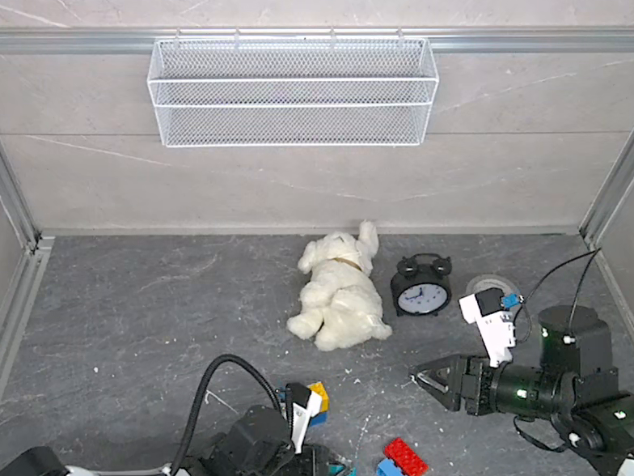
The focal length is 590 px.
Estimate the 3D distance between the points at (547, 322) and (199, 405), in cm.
39.5
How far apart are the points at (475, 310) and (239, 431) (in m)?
0.314
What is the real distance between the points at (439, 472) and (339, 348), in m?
0.262
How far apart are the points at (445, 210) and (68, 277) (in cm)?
78.1
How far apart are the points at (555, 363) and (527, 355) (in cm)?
45.5
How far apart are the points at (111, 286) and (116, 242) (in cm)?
11.7
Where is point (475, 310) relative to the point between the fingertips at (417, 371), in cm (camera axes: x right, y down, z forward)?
5.7, -8.1, -5.3
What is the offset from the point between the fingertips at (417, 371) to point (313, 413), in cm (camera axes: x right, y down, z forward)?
-13.2, 6.4, 4.4
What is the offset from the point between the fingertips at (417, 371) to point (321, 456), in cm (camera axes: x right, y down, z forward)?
-12.5, 10.7, -0.8
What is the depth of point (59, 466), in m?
0.496
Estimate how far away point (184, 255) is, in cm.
119.9
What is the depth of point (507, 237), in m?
1.235
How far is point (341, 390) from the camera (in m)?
0.999
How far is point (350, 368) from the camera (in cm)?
102.6
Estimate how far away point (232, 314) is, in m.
1.104
